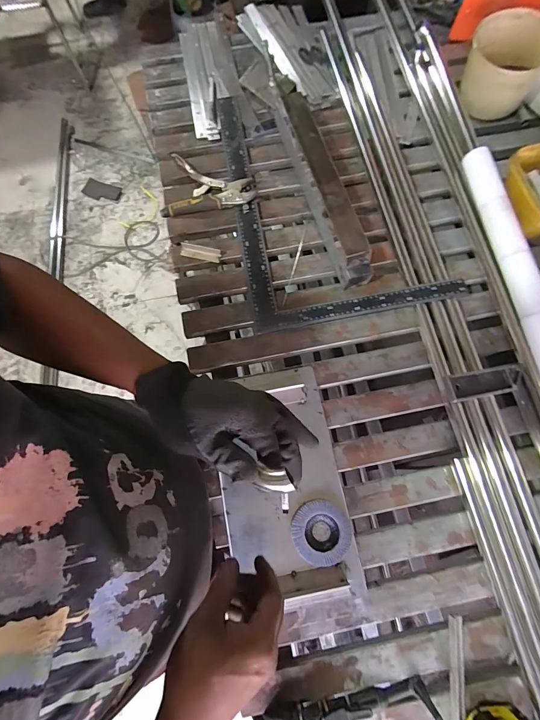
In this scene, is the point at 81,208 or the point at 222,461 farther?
the point at 81,208

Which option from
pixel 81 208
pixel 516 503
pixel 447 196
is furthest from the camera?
pixel 81 208

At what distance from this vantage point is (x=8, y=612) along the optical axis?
0.207 metres

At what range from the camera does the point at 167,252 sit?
170.9cm

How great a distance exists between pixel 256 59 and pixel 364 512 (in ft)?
3.368

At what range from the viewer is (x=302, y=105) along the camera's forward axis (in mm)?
714

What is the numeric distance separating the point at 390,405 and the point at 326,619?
36.2cm

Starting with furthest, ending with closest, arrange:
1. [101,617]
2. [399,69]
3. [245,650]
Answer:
[399,69] > [245,650] > [101,617]

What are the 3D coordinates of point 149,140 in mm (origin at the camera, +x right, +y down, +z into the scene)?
(-668, -1199, 1895)

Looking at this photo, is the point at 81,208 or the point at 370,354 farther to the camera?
the point at 81,208

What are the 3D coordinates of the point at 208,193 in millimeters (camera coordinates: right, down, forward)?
(-132, -349, 728)

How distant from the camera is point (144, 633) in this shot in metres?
0.279

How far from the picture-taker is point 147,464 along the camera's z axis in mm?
349

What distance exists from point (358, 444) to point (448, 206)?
0.547 m

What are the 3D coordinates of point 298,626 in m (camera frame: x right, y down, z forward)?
(0.044, 0.413, 0.503)

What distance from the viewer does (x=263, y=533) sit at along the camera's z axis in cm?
54.1

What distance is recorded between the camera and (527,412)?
2.052 feet

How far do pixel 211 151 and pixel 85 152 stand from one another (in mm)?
1582

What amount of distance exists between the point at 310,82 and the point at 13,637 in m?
1.085

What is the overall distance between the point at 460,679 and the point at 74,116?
2.742 m

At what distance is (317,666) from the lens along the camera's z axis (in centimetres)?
48.9

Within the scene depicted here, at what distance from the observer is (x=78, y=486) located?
0.258 metres

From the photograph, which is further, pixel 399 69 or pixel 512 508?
pixel 399 69
